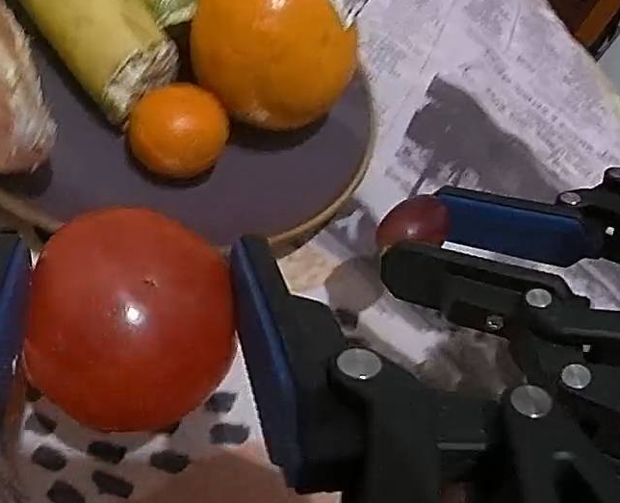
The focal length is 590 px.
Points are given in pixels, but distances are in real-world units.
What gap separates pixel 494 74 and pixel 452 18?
0.043 metres

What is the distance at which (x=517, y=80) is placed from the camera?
13.55 inches

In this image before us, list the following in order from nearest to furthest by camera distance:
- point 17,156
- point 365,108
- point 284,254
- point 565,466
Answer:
point 565,466
point 17,156
point 284,254
point 365,108

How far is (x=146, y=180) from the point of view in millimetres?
202

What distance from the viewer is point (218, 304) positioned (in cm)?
11.5

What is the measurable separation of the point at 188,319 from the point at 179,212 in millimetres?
98

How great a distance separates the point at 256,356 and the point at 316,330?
1.2cm

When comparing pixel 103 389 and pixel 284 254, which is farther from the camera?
pixel 284 254

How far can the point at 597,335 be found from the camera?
0.129 m

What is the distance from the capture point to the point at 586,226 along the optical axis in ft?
0.565

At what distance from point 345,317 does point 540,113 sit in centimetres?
20.4

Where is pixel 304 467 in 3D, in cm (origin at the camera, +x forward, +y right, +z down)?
(7.7, 0.1, 2.9)

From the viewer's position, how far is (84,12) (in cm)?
18.7

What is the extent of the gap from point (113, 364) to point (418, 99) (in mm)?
233

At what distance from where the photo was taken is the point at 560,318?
0.134 m

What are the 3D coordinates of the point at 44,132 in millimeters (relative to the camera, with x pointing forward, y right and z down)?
(146, -71, -31)

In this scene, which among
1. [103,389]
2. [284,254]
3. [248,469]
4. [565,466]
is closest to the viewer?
[565,466]

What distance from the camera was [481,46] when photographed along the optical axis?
34.0 centimetres

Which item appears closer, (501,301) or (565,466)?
(565,466)

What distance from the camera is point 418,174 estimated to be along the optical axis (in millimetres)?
271

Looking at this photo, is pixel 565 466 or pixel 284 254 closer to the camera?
pixel 565 466

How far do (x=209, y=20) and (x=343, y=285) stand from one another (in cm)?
10.7

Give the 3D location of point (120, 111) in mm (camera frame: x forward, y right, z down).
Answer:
(194, -65, -48)
